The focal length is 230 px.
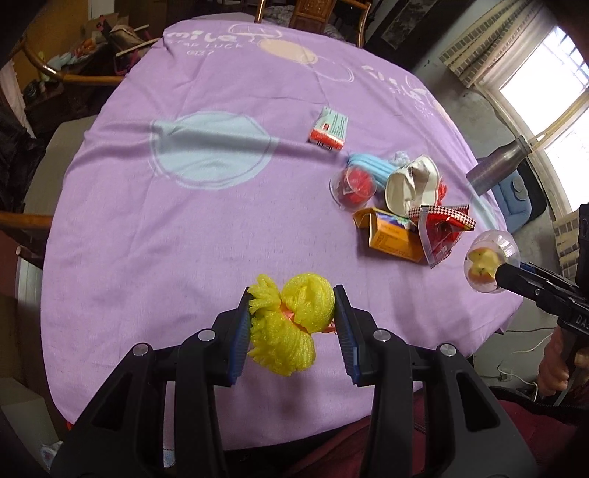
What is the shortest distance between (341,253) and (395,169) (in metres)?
0.151

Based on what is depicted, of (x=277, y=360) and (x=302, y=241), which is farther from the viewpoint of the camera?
(x=302, y=241)

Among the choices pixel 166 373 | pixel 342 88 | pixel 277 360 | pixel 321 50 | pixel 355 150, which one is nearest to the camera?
pixel 166 373

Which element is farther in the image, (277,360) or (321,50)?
(321,50)

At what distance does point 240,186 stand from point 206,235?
0.221ft

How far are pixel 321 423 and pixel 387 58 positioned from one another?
2.191 meters

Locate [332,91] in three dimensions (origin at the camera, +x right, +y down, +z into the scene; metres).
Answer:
(0.076, -0.292, 0.385)

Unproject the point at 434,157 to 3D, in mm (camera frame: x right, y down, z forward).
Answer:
(311, -174, 411)

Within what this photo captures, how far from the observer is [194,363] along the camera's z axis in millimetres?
60

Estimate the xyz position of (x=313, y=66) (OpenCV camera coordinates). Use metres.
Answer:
(0.045, -0.399, 0.419)

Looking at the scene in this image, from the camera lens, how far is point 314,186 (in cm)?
26.9

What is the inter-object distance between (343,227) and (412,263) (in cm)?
11.2

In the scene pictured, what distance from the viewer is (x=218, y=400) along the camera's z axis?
150 millimetres

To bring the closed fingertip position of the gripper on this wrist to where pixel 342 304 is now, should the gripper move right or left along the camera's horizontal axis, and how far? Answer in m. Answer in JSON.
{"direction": "right", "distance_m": 0.023}

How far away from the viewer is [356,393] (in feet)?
0.612

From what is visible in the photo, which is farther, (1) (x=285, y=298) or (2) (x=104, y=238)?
(2) (x=104, y=238)

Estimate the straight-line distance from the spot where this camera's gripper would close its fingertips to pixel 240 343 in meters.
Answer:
0.055

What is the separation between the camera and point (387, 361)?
61 millimetres

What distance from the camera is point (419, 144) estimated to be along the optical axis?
0.409 metres

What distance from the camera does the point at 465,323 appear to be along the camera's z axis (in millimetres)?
268

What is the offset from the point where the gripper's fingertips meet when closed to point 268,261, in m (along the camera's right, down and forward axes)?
(-0.025, -0.010, 0.086)

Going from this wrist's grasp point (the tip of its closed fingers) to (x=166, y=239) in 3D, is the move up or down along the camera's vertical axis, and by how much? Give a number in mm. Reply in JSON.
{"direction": "up", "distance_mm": 32}

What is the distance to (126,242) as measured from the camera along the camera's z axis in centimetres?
17.5

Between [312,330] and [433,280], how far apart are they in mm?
259

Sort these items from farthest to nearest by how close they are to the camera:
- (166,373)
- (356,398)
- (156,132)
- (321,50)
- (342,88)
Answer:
(321,50) → (342,88) → (156,132) → (356,398) → (166,373)

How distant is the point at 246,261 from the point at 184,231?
0.067 meters

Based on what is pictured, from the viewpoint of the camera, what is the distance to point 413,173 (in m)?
0.248
